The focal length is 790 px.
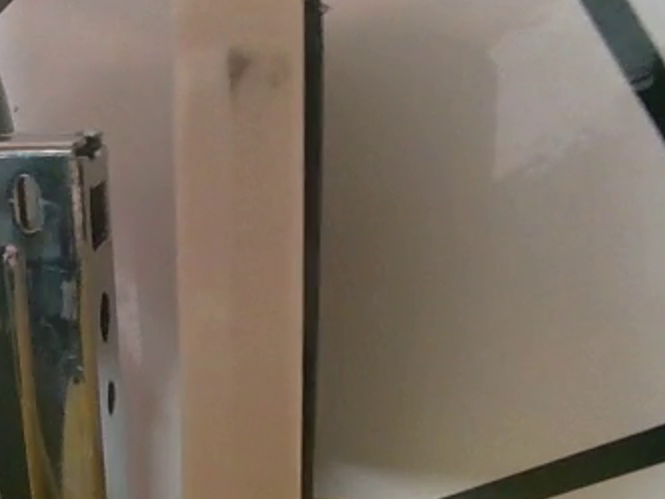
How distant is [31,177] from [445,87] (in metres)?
0.050

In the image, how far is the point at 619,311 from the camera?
0.093 meters

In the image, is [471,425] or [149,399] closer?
[471,425]

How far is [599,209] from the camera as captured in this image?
9.2 centimetres

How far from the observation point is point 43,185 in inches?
3.21

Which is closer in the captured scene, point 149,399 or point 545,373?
point 545,373

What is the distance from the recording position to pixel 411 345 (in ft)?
0.338

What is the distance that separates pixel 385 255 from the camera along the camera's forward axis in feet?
0.338

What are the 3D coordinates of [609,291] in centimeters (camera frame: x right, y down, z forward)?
(3.1, 0.5, 9.3)

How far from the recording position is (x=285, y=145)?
0.066m

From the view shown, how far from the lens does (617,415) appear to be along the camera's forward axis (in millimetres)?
94

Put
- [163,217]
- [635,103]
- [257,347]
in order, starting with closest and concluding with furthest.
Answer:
1. [257,347]
2. [635,103]
3. [163,217]

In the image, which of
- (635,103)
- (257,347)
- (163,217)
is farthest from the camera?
(163,217)

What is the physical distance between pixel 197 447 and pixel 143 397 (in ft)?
0.182

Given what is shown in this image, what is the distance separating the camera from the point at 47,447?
0.278 feet

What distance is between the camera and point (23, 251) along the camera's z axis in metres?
0.081

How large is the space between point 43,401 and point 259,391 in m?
0.030

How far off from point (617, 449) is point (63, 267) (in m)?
0.066

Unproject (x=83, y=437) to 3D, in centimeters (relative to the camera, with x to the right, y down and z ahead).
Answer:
(-2.8, 2.1, 8.7)

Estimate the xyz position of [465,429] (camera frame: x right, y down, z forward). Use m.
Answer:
(0.016, 0.023, 0.102)

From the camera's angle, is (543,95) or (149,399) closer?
(543,95)

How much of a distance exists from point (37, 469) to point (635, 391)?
6.8 cm

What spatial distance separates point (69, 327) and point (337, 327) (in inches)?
1.47
